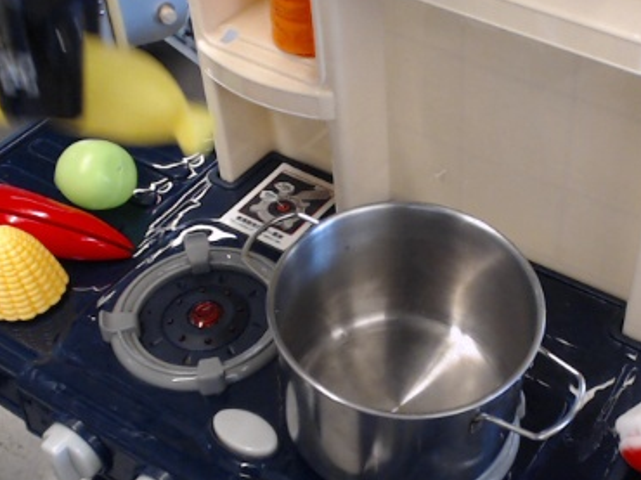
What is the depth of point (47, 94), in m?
0.349
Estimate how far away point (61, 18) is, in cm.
32.3
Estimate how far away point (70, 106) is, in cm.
35.4
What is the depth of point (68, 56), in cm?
32.9
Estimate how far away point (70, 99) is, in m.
0.352
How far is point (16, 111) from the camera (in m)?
0.347
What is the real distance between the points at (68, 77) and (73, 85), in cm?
0.4
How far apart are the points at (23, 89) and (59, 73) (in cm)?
2.1
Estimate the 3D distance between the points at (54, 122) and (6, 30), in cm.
4.4
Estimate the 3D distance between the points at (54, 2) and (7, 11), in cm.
1.4
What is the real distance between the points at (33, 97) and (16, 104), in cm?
0.6
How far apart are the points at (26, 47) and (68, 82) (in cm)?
4.0
